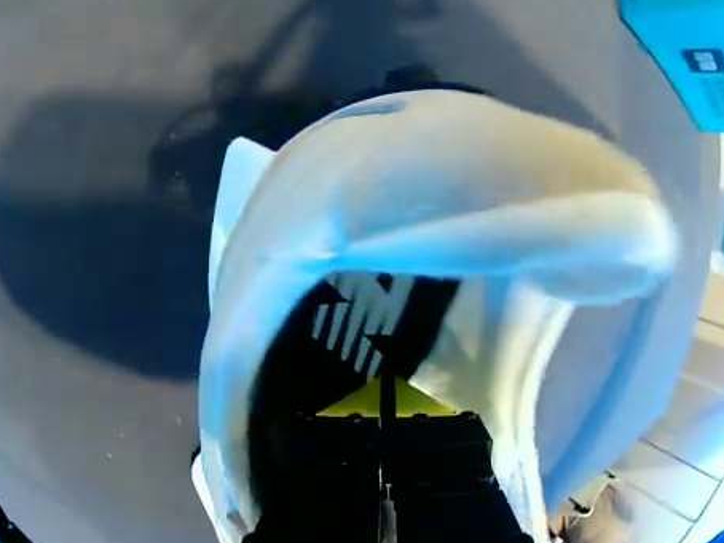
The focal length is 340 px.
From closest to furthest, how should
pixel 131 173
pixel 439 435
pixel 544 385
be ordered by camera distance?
pixel 439 435 < pixel 131 173 < pixel 544 385

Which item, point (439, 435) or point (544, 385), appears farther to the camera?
point (544, 385)

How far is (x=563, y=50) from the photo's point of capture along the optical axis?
16.2cm

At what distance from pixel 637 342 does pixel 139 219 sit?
0.488m

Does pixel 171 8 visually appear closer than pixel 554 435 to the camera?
Yes

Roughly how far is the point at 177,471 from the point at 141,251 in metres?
0.119

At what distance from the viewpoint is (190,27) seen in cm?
9.5

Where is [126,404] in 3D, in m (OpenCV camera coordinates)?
(-0.113, 0.064, 0.122)

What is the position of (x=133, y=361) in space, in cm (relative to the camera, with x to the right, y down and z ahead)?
(-10.2, 4.1, 12.0)

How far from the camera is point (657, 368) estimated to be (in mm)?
405

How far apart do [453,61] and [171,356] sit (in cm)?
19.0

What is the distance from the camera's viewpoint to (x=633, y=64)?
19.8 centimetres

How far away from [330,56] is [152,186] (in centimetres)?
8.9

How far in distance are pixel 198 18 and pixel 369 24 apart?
0.245ft

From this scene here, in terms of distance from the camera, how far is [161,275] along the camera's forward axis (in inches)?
4.65

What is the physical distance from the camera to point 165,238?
11.5cm

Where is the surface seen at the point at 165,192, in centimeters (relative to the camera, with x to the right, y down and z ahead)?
(-7.7, -2.9, 11.1)

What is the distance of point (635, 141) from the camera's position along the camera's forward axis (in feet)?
0.710

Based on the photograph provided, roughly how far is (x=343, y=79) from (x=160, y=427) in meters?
0.181

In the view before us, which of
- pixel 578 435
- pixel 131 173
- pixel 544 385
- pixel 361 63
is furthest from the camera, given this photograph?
pixel 578 435

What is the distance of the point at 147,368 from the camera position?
0.123 m

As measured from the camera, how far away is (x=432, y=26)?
0.129 m

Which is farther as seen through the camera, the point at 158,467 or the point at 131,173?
the point at 158,467
